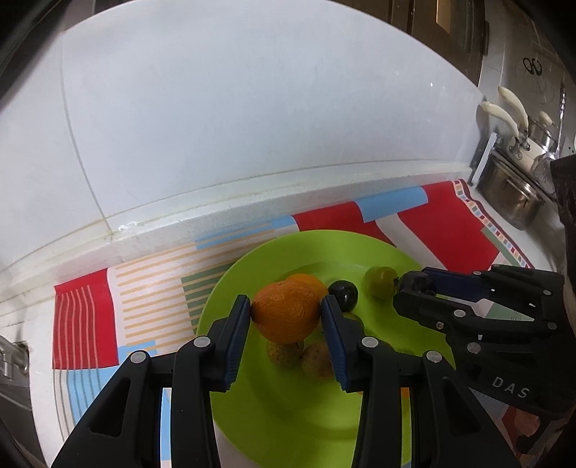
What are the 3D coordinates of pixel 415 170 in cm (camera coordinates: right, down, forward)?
(20.8, -11.8, 29.6)

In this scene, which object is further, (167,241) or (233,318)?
(167,241)

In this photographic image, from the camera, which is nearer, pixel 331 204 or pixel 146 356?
pixel 146 356

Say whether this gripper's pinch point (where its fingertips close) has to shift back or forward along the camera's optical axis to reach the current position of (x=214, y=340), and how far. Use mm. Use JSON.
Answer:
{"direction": "back", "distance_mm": 52}

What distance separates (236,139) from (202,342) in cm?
16.1

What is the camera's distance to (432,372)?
0.05 metres

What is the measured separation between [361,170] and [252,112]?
0.16m

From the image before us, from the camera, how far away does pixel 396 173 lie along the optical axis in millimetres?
279

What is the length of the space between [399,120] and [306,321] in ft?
0.87

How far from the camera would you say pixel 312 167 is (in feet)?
0.75

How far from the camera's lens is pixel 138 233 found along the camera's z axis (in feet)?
0.57

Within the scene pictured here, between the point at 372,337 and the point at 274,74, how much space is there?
7.52 inches

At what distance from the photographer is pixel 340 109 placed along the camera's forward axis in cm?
18.7

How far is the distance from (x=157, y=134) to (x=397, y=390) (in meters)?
0.21

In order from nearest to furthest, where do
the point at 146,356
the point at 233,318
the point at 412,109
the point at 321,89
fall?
the point at 146,356, the point at 233,318, the point at 321,89, the point at 412,109

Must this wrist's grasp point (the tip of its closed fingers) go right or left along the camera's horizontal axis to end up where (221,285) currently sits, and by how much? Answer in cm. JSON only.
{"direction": "left", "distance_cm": 5.0}

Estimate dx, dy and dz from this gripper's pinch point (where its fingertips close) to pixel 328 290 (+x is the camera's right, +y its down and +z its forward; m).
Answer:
(0.034, 0.001, 0.038)

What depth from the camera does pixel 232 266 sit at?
0.585 ft

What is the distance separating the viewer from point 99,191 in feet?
0.45

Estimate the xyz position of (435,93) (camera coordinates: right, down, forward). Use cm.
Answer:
(21.8, -21.9, 20.7)

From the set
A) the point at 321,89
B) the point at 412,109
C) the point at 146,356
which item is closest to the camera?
the point at 146,356

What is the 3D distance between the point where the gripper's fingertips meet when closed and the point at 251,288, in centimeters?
5.0

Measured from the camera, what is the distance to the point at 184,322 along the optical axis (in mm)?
162

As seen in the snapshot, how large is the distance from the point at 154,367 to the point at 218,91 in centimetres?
17.8

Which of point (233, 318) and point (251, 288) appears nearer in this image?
point (233, 318)

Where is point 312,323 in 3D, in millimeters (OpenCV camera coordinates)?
(14, 42, 112)

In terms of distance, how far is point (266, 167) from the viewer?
0.674ft
